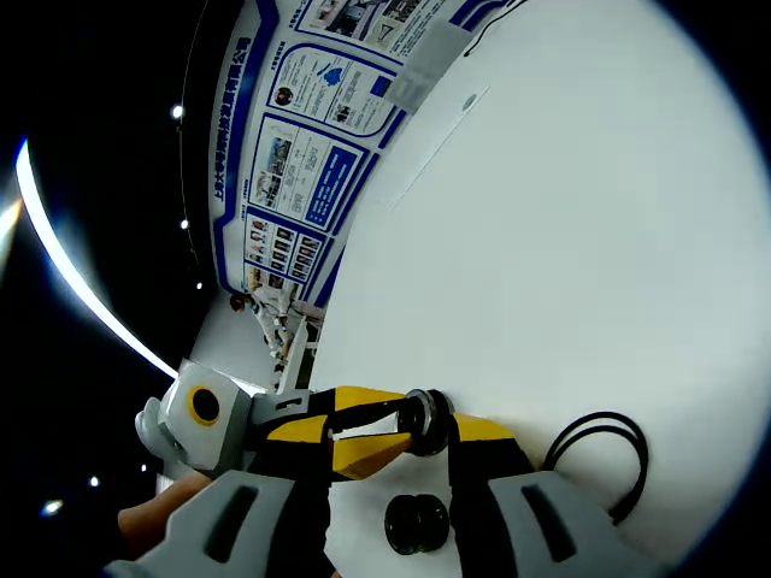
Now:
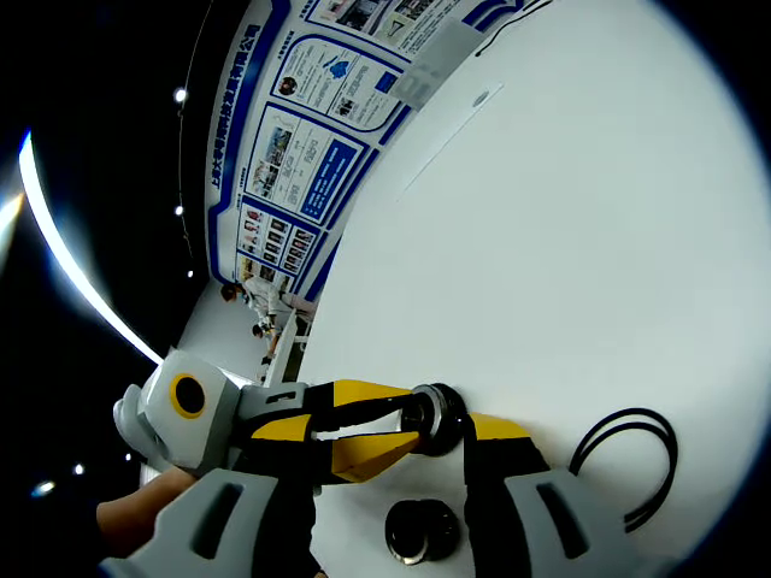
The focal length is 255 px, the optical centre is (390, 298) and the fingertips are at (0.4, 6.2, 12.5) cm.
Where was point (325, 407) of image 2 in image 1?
[330, 411]
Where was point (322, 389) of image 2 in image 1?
[325, 395]
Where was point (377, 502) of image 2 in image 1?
[379, 496]
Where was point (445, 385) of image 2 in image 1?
[435, 390]
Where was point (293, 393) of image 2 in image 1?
[299, 399]
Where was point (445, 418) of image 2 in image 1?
[434, 420]
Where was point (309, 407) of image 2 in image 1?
[314, 412]
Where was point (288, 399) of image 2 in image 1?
[295, 405]
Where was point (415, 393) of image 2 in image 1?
[408, 397]
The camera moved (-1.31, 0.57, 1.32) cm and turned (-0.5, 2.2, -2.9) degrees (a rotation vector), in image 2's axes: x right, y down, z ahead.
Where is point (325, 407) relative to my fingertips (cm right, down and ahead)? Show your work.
In image 1: (330, 411)
Lens distortion: too large to triangulate
Depth ≈ 14.1 cm
Right of the camera ≈ -3.9 cm
Down from the camera ≈ 6.6 cm
From the fingertips = (right, down, depth) − fingertips = (-3.9, 6.6, 14.1) − (0.4, 6.2, 12.5) = (-4.3, 0.4, 1.6) cm
Between the fingers? no
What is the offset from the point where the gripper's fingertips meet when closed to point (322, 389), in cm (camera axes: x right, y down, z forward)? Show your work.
In image 1: (325, 395)
Lens distortion: too large to triangulate
Depth ≈ 15.3 cm
Right of the camera ≈ -4.4 cm
Down from the camera ≈ 5.9 cm
From the fingertips = (right, down, depth) − fingertips = (-4.4, 5.9, 15.3) − (0.4, 6.2, 12.5) = (-4.8, -0.3, 2.8) cm
Between the fingers? no
